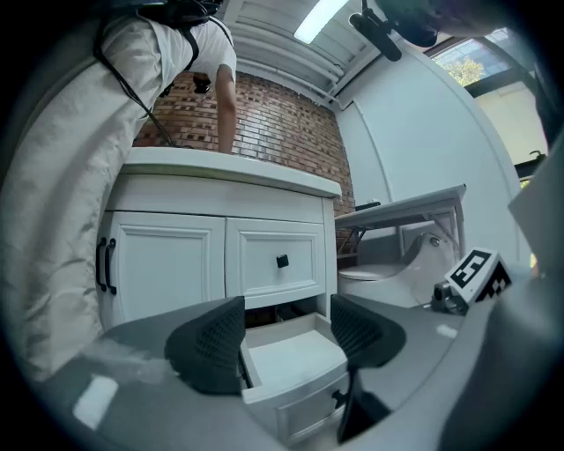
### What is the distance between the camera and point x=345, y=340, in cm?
That's 6.4 cm.

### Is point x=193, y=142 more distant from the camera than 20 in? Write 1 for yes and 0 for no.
1

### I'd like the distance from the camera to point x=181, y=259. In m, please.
0.243 m or so.

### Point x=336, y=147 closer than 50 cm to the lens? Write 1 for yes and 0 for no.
0

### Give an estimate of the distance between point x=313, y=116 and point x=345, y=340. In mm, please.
It's about 1628 mm.

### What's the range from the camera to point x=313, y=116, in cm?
I'd say 112.3 cm.

